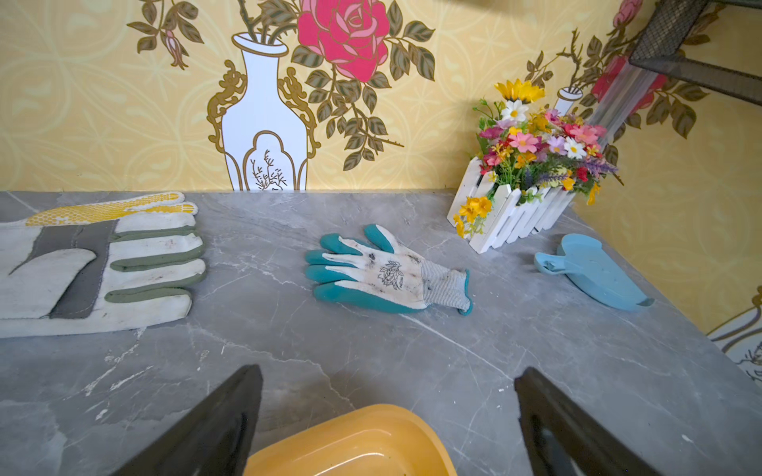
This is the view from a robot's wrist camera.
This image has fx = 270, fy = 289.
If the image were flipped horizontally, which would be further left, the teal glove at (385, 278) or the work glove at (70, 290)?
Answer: the teal glove
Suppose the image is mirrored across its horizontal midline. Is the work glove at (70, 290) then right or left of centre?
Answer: left
